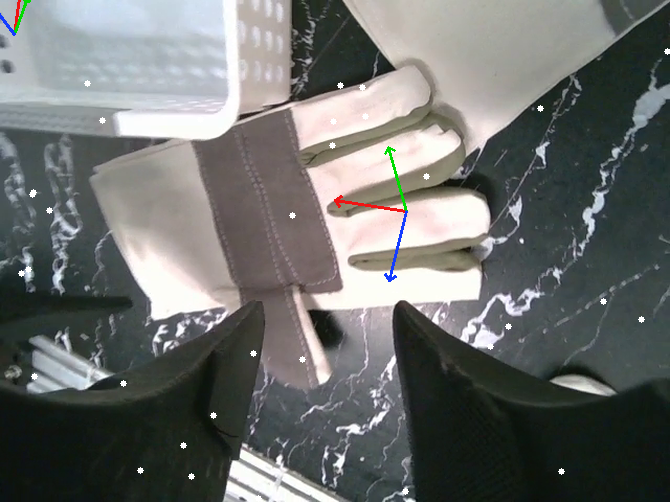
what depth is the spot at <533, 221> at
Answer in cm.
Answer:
23.2 cm
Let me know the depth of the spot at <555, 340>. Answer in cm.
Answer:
25.2 cm
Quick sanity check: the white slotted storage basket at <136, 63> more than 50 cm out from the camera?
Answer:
no
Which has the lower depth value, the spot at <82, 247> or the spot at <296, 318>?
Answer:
the spot at <296, 318>
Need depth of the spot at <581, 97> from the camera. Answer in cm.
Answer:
20.5 cm
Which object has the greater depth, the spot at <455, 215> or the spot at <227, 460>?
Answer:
the spot at <455, 215>
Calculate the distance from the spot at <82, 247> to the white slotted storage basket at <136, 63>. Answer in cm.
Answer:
16.1 cm
